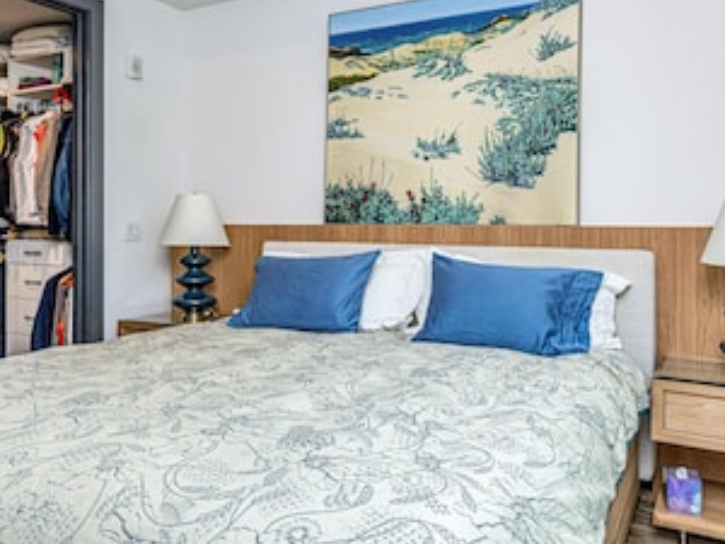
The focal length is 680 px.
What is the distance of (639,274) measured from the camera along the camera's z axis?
107 inches

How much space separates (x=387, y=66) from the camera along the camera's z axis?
3.37 m

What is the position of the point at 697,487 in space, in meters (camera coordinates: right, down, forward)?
(1.16, 0.74, 2.40)

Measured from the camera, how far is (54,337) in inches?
158

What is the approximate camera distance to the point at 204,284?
12.1 feet

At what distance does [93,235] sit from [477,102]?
2126mm

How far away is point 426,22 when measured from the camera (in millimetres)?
3249

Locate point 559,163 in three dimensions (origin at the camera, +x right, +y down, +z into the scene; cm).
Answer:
(87, -49, 297)

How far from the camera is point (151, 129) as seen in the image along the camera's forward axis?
393 centimetres

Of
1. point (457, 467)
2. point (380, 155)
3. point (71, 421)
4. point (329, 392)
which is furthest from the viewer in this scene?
point (380, 155)

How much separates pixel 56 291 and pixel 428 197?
2.30 m

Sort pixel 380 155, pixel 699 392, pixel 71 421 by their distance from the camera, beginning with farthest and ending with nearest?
1. pixel 380 155
2. pixel 699 392
3. pixel 71 421

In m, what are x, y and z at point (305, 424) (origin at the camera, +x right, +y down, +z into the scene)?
(-0.12, 0.33, 1.52)

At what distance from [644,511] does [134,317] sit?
9.04 feet

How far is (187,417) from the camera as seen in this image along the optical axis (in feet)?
5.15

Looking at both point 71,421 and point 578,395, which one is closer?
point 71,421

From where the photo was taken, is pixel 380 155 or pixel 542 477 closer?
pixel 542 477

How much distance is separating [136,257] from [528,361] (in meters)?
2.53

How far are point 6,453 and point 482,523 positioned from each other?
939 millimetres

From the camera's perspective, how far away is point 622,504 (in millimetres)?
2204

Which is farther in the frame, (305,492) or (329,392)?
(329,392)

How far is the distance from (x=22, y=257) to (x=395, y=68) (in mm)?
2662

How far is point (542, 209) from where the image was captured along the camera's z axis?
3017 millimetres
